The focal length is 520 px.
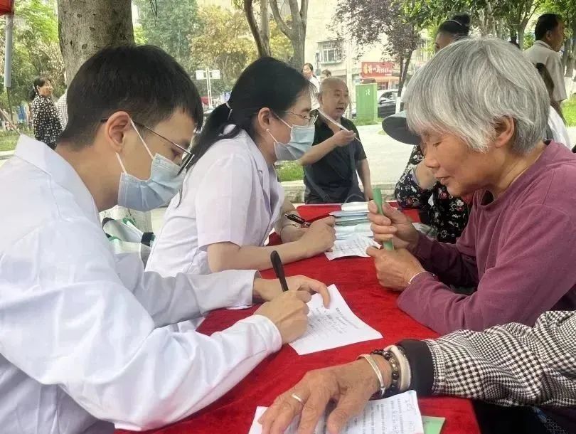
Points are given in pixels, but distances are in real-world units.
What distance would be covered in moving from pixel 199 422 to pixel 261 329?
26 centimetres

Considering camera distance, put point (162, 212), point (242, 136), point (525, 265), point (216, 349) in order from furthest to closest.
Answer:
point (162, 212)
point (242, 136)
point (525, 265)
point (216, 349)

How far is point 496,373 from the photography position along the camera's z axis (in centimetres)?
109

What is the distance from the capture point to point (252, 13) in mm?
5207

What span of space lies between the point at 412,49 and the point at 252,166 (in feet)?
26.0

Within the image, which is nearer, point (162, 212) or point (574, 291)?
point (574, 291)

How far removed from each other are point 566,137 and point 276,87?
2.27 meters

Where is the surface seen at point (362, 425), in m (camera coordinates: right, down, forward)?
(0.14, 0.38, 0.95)

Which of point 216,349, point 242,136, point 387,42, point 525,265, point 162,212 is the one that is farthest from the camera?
point 387,42

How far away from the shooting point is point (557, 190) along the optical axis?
1.27 metres

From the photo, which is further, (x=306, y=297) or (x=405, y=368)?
(x=306, y=297)

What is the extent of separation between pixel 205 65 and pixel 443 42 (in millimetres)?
8266

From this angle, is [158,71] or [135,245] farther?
[135,245]

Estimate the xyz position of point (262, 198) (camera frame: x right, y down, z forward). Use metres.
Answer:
(-0.11, -0.08, 2.19)

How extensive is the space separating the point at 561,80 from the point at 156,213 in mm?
5149

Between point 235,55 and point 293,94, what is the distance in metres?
10.3

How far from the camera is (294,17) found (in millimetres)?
7473

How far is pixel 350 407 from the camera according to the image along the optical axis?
3.15ft

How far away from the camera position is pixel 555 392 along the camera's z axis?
3.66 feet

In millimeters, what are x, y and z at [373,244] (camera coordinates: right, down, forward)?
(357, 114, 2150)

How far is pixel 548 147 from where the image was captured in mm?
1420

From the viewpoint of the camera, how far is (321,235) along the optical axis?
83.2 inches

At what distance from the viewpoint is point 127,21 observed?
3.18m
